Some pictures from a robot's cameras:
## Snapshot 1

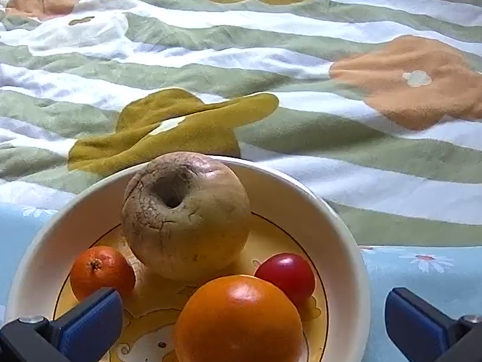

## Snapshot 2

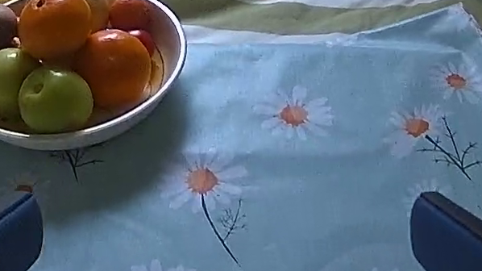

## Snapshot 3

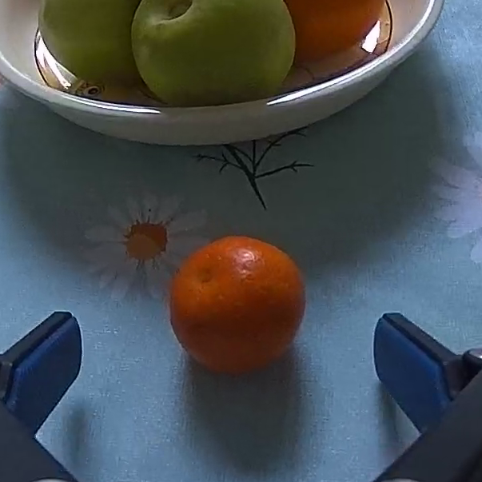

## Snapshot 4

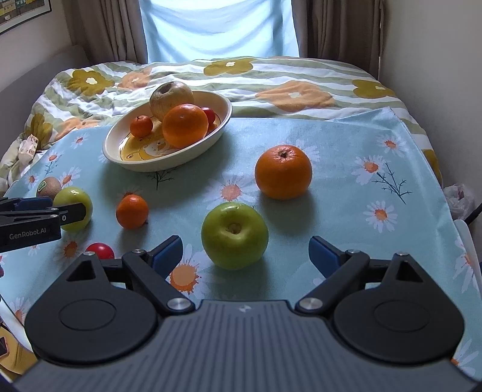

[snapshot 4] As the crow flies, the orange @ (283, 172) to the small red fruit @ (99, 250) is 188 mm.
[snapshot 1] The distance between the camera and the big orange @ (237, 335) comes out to 187 mm.
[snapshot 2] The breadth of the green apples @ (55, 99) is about 53 mm.
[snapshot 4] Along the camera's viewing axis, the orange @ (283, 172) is 203 mm out.
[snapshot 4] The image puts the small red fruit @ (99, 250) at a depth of 172 mm.
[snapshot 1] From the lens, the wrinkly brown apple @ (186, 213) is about 222 mm away.
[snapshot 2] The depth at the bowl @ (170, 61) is 481 mm.
